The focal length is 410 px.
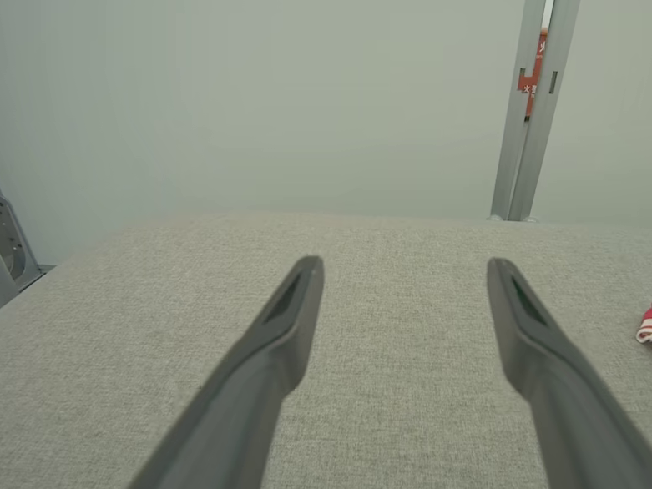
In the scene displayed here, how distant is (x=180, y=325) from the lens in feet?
1.02

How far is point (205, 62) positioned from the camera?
700 millimetres

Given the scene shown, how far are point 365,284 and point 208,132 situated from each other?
543mm

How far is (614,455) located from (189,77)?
2.565 ft

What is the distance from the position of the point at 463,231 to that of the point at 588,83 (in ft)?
1.37

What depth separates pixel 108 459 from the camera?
8.83 inches

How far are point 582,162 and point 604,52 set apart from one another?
17.9 centimetres

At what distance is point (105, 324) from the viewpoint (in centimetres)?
32.4

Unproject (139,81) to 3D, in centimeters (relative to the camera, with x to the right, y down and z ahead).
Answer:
(-31.1, -27.7, 73.7)

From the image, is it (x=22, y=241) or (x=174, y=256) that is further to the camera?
(x=22, y=241)

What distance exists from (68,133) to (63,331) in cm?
62.0

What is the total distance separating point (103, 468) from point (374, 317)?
0.18 metres

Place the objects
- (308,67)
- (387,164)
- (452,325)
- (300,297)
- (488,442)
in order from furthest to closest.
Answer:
1. (387,164)
2. (308,67)
3. (452,325)
4. (488,442)
5. (300,297)

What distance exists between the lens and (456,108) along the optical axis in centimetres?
66.0

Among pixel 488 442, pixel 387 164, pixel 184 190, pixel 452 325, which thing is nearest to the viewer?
pixel 488 442

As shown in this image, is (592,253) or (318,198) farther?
(318,198)

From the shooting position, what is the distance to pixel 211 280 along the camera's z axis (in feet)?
1.18

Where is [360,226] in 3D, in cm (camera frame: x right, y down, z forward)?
(3.8, -2.0, 43.1)

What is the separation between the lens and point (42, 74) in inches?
29.99

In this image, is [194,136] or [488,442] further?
[194,136]

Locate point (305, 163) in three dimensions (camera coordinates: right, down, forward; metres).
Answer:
(-0.034, -0.150, 0.757)

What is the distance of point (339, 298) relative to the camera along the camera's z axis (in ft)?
1.05

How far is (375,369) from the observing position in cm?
25.5
